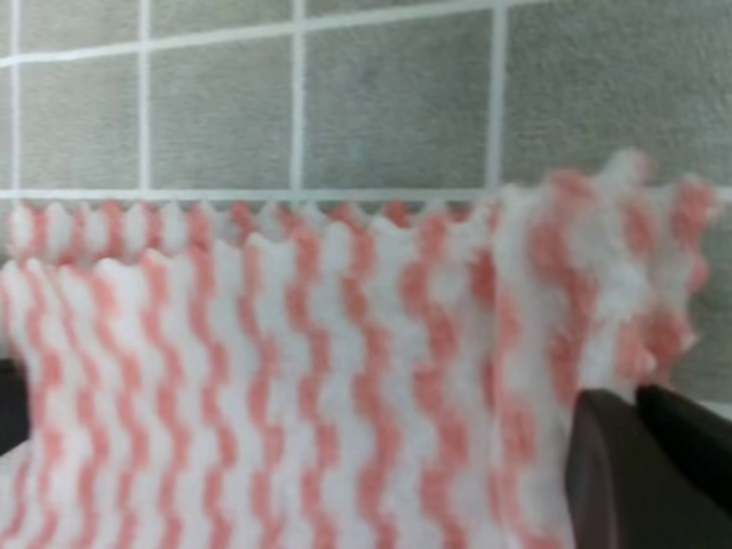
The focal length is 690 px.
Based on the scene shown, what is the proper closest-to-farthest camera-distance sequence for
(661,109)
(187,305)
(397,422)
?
(661,109)
(397,422)
(187,305)

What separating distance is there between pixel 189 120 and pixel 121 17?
0.037 m

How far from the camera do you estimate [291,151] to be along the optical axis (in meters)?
0.166

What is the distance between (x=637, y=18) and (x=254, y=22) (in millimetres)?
87

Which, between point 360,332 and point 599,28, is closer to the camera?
point 599,28

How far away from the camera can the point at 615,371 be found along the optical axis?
126 millimetres

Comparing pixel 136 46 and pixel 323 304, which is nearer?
pixel 323 304

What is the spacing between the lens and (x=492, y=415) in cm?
14.5

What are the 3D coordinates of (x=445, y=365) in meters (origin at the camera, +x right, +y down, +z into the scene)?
(0.020, 0.015, 0.149)

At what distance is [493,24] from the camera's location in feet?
0.468

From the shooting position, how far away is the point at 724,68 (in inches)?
4.89

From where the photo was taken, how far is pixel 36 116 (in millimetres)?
205

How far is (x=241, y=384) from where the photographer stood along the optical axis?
171mm

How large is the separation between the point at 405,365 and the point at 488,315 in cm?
2.1

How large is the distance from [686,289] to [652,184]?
0.021 meters

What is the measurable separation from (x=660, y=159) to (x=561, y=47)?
0.029 meters

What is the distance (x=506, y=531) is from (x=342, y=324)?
0.182 feet

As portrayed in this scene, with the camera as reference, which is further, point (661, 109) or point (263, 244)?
point (263, 244)

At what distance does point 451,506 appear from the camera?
14.8cm

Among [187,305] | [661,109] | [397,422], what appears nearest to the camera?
[661,109]

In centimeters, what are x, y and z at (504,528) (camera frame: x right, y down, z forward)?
(3.1, 4.8, 14.4)

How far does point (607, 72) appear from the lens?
0.133m

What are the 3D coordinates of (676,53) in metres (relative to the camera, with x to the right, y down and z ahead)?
(0.059, -0.044, 0.128)
